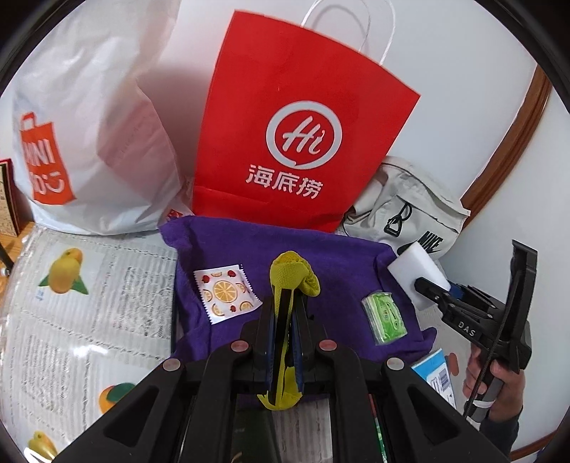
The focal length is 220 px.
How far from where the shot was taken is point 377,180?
0.324m

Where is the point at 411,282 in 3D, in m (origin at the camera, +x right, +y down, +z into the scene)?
(0.166, 0.045, 0.241)

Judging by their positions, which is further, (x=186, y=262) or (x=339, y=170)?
(x=339, y=170)

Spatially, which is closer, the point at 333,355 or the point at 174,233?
the point at 333,355

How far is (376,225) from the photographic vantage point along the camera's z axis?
0.349 metres

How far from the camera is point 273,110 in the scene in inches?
7.57

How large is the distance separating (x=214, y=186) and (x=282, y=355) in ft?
0.753

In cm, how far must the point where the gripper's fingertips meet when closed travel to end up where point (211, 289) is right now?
12.5

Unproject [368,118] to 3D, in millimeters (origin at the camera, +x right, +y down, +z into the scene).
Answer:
(98, -145, 202)

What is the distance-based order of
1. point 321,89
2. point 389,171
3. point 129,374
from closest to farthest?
point 129,374
point 321,89
point 389,171

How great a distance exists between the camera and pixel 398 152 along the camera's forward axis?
1.245 feet

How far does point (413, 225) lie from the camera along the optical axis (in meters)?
0.340

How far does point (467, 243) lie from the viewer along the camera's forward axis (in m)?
0.515

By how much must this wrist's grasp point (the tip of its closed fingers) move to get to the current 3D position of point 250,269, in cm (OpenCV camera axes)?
(-3.8, -0.8, 14.2)

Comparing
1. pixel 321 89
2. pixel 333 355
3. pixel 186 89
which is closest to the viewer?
pixel 333 355

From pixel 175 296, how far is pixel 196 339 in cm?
4.6

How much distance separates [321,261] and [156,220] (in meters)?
0.236

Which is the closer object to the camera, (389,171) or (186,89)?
(186,89)

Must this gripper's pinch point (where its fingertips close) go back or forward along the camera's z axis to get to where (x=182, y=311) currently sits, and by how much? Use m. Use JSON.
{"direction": "forward", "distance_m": 0.063}

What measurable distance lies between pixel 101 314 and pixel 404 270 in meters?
0.359

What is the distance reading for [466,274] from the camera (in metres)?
0.511

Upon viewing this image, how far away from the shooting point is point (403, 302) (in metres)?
0.301

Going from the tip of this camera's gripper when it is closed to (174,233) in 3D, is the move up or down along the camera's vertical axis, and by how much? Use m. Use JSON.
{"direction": "up", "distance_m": 0.050}

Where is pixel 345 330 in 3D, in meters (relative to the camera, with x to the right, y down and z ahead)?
(0.085, 0.109, 0.265)

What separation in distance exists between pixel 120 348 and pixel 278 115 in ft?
0.941

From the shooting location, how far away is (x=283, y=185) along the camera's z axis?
0.881 feet

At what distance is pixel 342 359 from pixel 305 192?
241 millimetres
